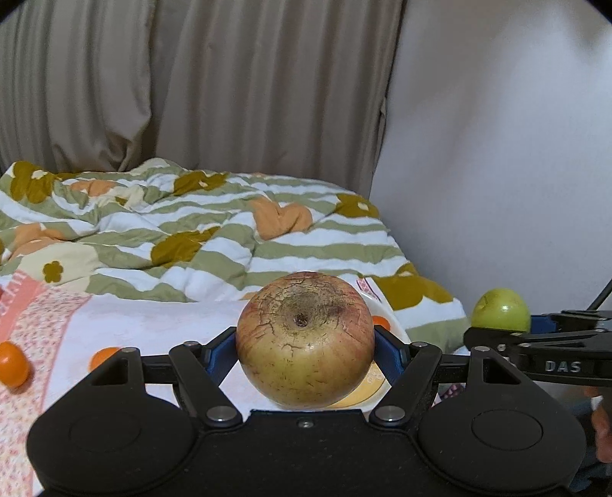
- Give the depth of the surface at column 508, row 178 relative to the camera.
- Approximately 636 millimetres.
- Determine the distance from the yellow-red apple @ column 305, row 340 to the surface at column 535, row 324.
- Approximately 204 millimetres.
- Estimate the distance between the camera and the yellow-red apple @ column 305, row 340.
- Approximately 116 millimetres.
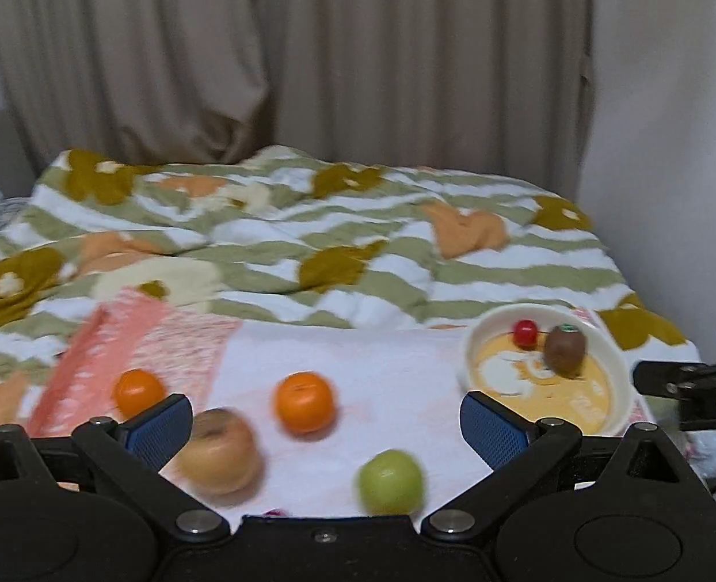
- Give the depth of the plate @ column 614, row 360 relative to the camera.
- Approximately 423 millimetres.
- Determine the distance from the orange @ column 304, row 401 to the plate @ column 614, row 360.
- Approximately 345 millimetres.
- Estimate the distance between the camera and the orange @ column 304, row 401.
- Approximately 365 millimetres.
